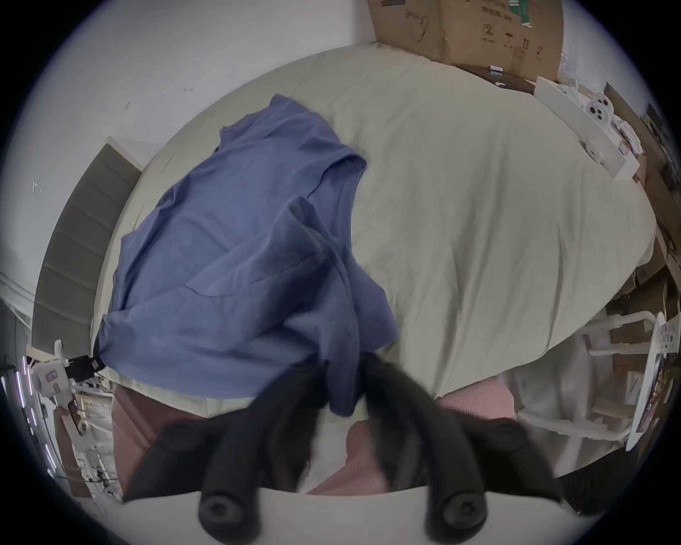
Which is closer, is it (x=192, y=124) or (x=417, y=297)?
(x=417, y=297)

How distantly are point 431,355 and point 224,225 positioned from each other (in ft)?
0.83

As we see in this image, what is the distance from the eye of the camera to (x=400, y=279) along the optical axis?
0.15 m

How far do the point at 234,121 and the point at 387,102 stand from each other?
384 millimetres

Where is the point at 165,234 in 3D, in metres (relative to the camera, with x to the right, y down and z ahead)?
(-0.310, -0.068, 0.265)

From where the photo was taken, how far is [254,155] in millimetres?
255

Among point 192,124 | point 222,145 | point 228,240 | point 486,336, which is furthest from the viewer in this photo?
point 192,124

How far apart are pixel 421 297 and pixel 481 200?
110mm

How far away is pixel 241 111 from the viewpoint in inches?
15.06

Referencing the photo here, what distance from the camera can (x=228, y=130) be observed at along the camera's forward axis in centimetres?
32.0

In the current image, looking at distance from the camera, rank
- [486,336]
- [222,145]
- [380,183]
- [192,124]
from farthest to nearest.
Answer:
[192,124]
[222,145]
[380,183]
[486,336]

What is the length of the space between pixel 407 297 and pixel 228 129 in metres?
0.47

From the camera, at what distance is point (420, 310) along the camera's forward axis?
0.14 m

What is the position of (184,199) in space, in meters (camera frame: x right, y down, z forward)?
(-0.280, -0.132, 0.277)

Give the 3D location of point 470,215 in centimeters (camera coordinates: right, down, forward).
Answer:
(11.3, -5.0, 14.7)

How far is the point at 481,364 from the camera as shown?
4.41 inches

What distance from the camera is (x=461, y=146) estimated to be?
0.17m

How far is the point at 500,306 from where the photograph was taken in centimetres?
11.9

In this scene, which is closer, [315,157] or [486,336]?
[486,336]

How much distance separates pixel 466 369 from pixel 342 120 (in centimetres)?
32.3

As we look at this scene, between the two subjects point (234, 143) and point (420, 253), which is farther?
point (234, 143)

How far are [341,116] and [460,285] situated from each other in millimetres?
278

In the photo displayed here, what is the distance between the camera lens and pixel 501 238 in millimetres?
134
